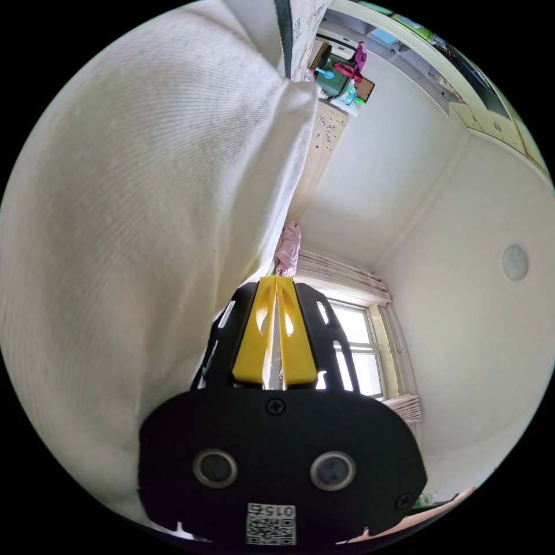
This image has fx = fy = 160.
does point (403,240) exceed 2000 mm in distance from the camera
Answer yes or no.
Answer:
yes
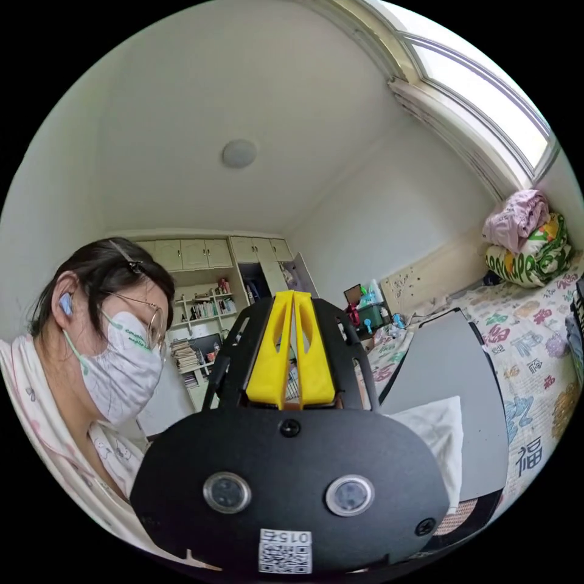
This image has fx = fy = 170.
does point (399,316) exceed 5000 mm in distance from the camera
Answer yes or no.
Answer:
no
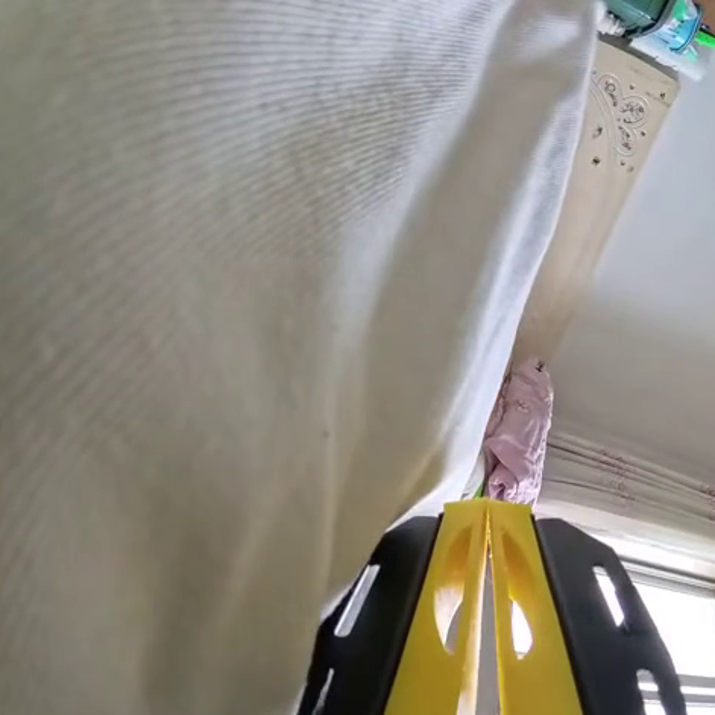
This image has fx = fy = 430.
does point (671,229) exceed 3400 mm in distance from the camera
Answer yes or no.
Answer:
no
